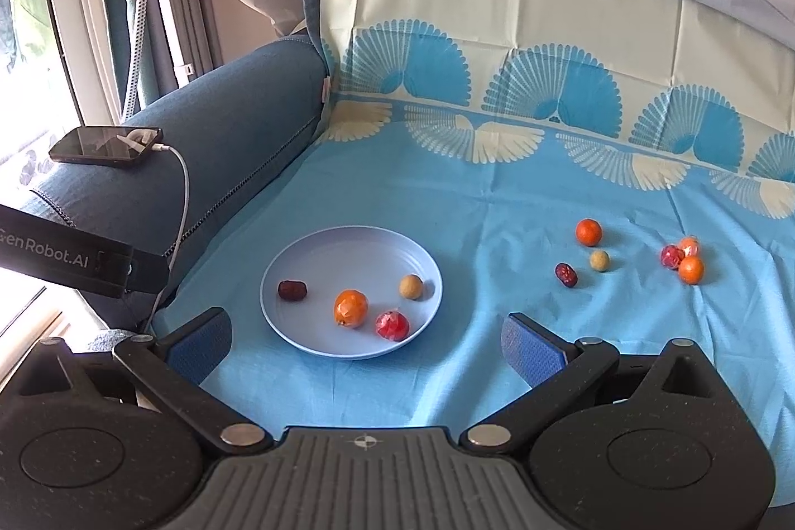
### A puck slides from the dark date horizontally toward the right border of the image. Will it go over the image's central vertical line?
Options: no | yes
no

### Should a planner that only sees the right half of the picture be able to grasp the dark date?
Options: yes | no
yes

